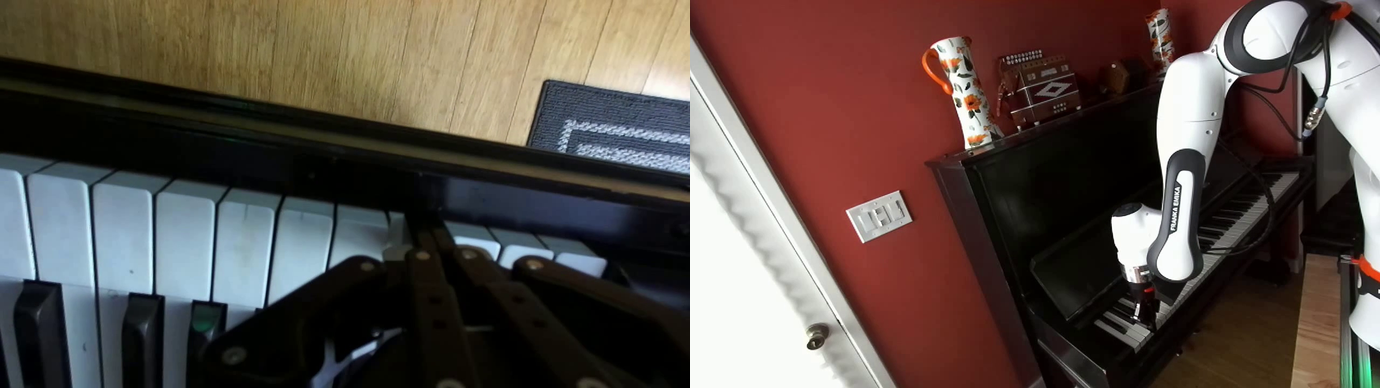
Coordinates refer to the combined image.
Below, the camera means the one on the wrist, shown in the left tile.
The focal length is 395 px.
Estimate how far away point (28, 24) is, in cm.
83.3
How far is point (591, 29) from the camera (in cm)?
85.0
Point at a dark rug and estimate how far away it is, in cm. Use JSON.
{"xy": [620, 119], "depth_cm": 89.0}
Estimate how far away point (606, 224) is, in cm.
18.1
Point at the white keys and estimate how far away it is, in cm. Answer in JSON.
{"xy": [245, 248], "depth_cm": 16.3}
